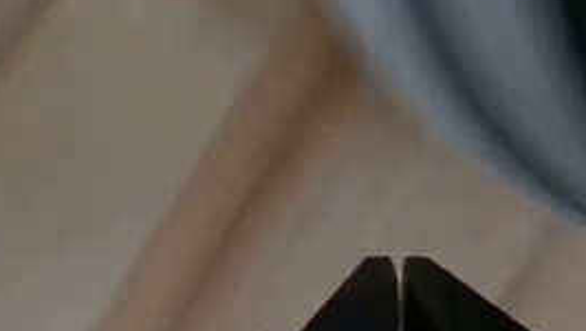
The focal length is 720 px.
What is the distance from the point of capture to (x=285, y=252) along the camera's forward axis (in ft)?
0.553

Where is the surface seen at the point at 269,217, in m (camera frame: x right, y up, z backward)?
(-0.005, -0.012, -0.166)

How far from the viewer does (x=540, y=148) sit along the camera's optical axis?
3.68 inches

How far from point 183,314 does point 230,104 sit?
0.158ft

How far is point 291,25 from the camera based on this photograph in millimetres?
161

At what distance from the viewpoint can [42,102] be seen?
146mm

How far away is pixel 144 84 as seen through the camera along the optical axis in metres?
0.152

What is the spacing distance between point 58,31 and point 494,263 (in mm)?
122

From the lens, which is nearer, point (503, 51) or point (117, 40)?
point (503, 51)

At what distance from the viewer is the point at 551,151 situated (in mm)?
91

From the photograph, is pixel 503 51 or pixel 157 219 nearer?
pixel 503 51

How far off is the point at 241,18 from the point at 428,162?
0.059 meters

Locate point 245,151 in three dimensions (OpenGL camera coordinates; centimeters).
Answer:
(-1.0, 0.3, -16.2)

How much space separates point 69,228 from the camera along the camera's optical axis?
0.151 meters

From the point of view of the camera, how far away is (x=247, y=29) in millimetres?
158

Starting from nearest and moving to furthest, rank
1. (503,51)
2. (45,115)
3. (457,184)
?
(503,51) → (45,115) → (457,184)

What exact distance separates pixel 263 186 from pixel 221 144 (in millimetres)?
14
